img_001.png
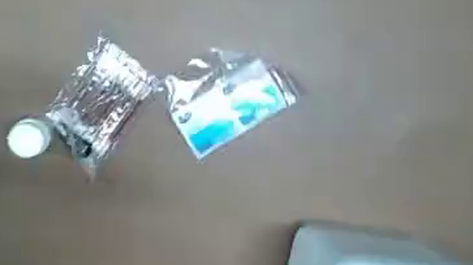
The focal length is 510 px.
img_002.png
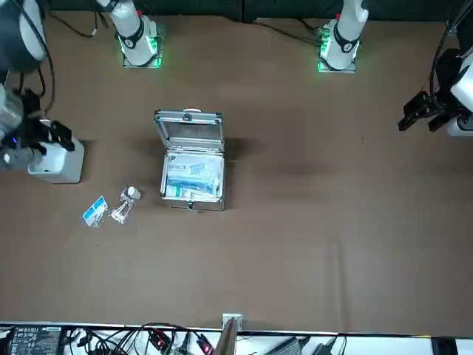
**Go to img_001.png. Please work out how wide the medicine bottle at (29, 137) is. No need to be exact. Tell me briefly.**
The medicine bottle at (29, 137) is roughly 4cm across.

